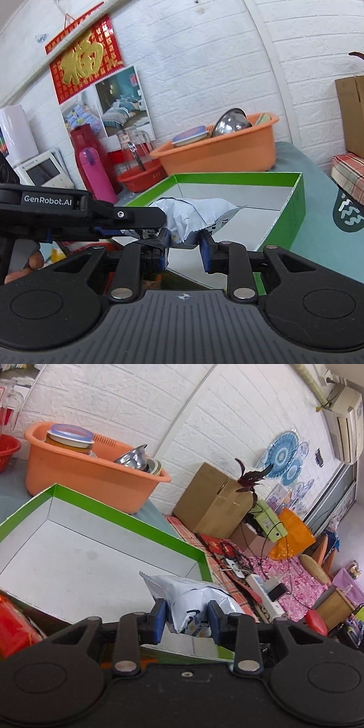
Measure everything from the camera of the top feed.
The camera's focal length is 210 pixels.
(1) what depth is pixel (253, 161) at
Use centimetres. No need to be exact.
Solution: From the viewpoint of this photo, pixel (253, 161) is 44 centimetres away.
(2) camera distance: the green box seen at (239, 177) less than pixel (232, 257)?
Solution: No
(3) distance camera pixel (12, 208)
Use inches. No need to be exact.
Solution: The depth of pixel (12, 208) is 4 inches.
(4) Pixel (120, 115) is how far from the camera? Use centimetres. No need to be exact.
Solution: In camera coordinates, pixel (120, 115) has a depth of 70 centimetres.
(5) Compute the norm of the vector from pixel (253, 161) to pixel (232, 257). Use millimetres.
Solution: The segment joining pixel (253, 161) and pixel (232, 257) has a length of 389 millimetres.
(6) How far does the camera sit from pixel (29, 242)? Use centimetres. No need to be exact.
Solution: Pixel (29, 242) is at a depth of 14 centimetres.
